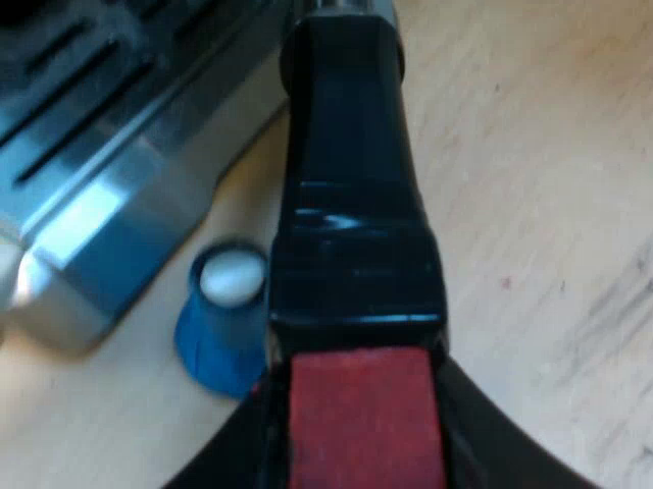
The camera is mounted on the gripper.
The real-world distance between the steel drip tray at pixel (92,132) and the blue tamper at pixel (224,316) is approximately 8.3 cm.
Comparing the steel drip tray at pixel (92,132) with the blue tamper at pixel (224,316), the object at greater depth is the steel drip tray.
The depth of the spot at pixel (34,365) is 23.2 cm.
Seen from the camera, of the spot at pixel (614,403) and the spot at pixel (311,455) the further one is the spot at pixel (614,403).
Of the spot at pixel (630,25) and the spot at pixel (621,266), the camera is farther from the spot at pixel (630,25).
The spot at pixel (89,365) sits 23.4 cm from the camera.
